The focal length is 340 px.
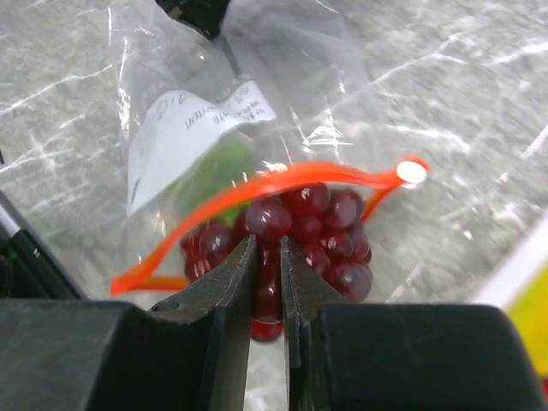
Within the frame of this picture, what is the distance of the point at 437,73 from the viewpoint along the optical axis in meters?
0.286

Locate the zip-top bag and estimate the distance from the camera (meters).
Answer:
(198, 128), 0.179 meters

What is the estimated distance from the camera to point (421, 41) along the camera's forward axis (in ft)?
0.960

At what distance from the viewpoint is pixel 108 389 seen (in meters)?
0.031

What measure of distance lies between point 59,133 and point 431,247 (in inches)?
13.53

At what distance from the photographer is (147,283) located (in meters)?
0.214

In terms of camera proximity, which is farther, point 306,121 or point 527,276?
point 306,121

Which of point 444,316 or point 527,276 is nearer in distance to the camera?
point 444,316

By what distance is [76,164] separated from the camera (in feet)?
1.000

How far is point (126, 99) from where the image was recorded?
0.311m

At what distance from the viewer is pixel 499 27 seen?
28.8 cm

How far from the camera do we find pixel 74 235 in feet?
0.961

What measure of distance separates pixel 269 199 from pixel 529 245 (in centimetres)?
13.1

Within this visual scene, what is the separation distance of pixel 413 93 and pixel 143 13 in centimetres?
26.8

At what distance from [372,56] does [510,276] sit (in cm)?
21.4

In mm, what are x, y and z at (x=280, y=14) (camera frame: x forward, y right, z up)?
(311, 0, 176)

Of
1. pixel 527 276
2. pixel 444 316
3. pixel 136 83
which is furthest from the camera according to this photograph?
pixel 136 83

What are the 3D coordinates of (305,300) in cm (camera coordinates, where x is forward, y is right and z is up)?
(7.8, 0.6, -2.2)
